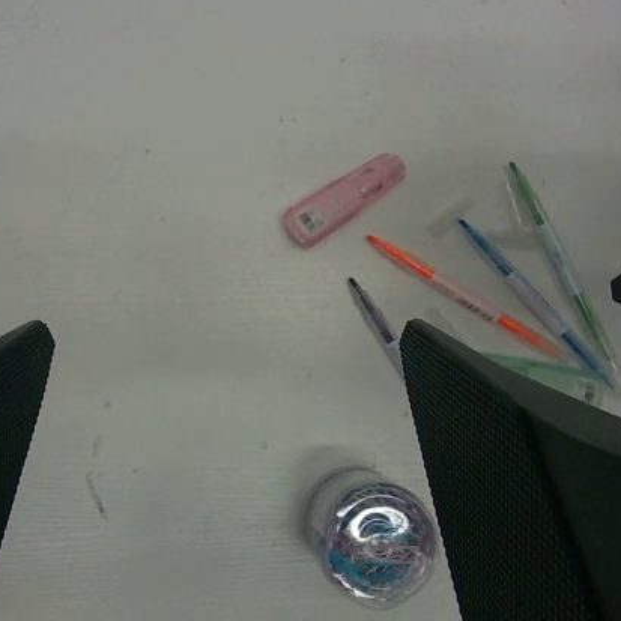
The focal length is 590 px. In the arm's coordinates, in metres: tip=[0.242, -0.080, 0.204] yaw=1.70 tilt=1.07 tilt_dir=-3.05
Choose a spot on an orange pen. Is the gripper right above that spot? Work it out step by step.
Orange pen: pixel (441, 283)
Spot straight below the gripper: (210, 385)
Error right in the image ~ 0.139 m
Error up in the image ~ 0.061 m
Image right, in the arm's axes = (cos(yaw), sin(yaw)) = (cos(1.70), sin(1.70)) = (-0.129, 0.992)
Image up, in the arm's axes = (-sin(yaw), cos(yaw)) = (-0.992, -0.129)
Move = error right * image right + error up * image up = 0.139 * (-0.129, 0.992) + 0.061 * (-0.992, -0.129) = (-0.078, 0.130) m
Goal = tip + move = (0.242, -0.080) + (-0.078, 0.130) = (0.164, 0.050) m
Length of the move = sqrt((-0.078)**2 + 0.130**2) = 0.152 m
Lined up (within 0.02 m)? 0.152 >= 0.02, so no
